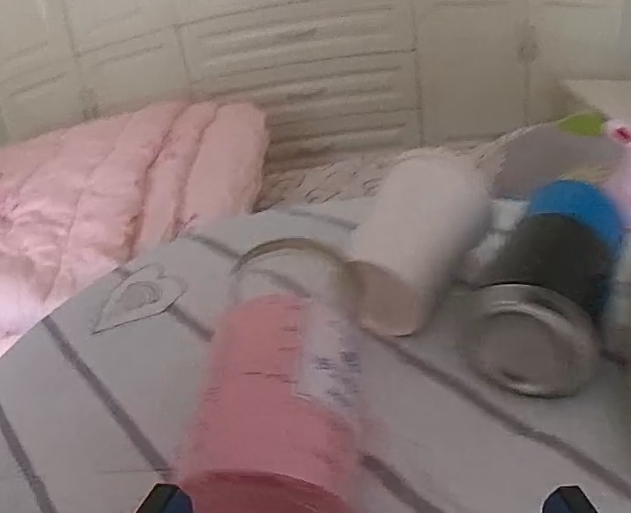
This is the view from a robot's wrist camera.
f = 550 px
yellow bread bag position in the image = Can't see any yellow bread bag
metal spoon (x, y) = Not in frame
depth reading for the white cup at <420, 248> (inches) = 10.8
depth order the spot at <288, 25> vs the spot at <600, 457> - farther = spot at <288, 25>
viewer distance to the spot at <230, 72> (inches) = 72.7
